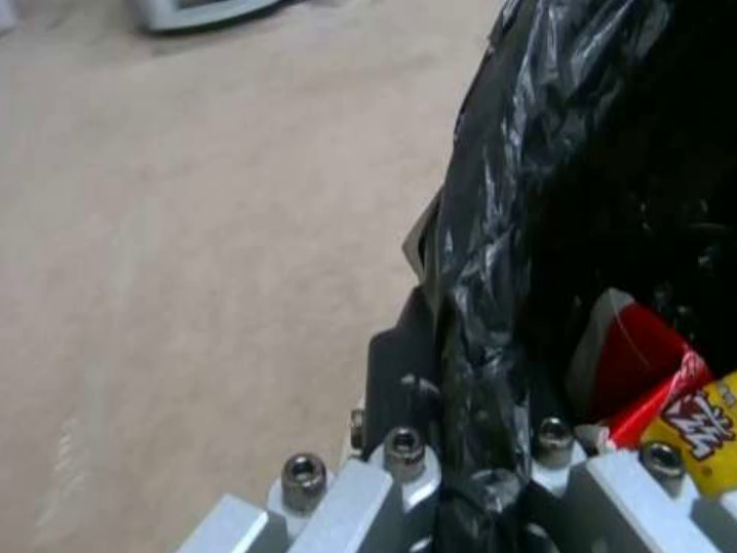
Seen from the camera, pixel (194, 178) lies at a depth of ninety centimetres.
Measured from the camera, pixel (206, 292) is seventy-one centimetres away.
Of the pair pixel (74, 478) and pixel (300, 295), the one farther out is pixel (300, 295).
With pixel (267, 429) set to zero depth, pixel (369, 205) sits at twenty-three centimetres.
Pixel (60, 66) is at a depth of one hundred twenty-nine centimetres.
